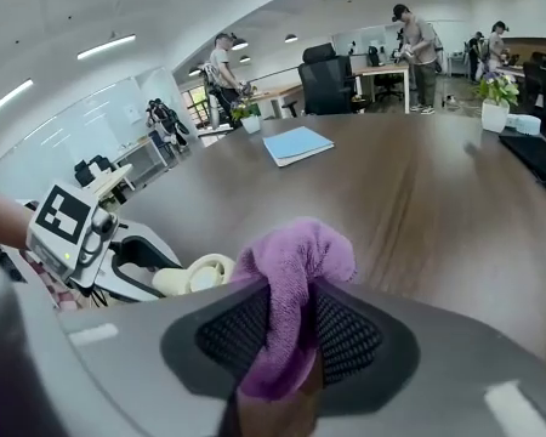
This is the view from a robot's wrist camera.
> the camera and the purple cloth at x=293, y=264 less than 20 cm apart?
yes
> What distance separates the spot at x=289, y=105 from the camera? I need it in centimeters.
155.6 cm
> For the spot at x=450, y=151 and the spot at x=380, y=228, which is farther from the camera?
the spot at x=450, y=151
